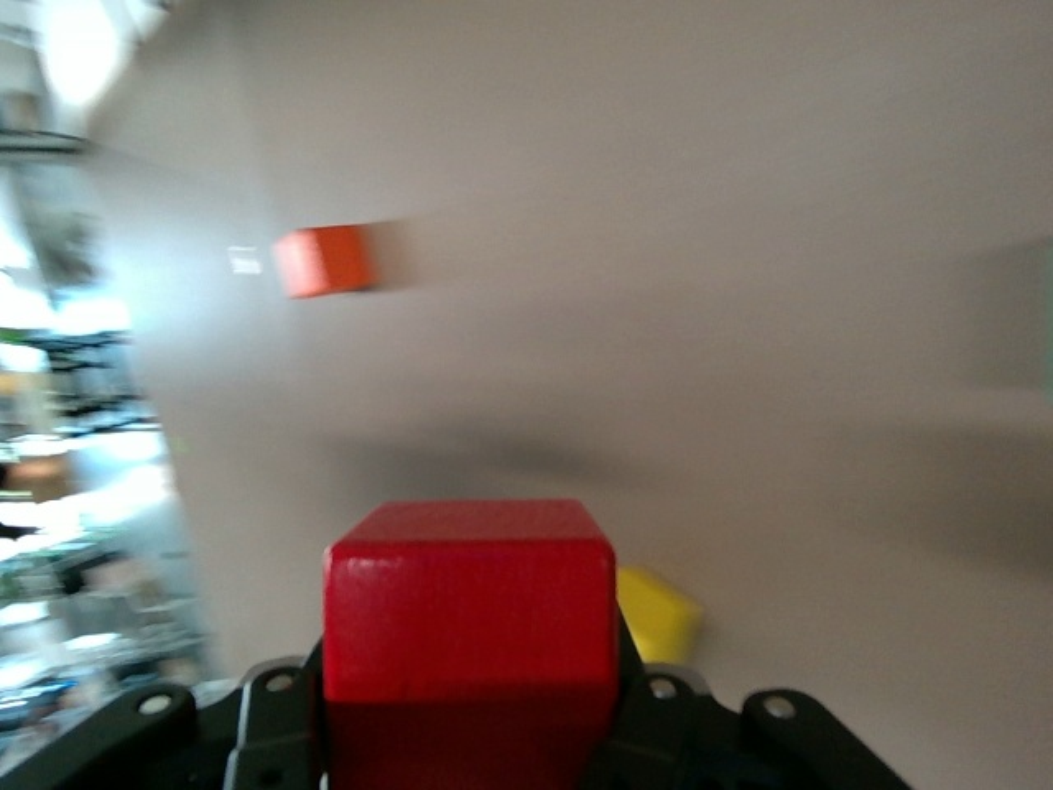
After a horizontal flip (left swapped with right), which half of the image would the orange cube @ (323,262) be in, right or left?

right

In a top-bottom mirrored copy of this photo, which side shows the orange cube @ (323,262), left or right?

left

